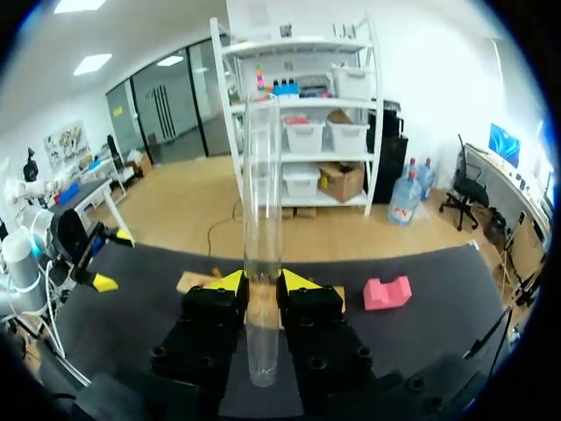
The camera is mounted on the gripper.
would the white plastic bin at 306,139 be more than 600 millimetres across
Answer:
no
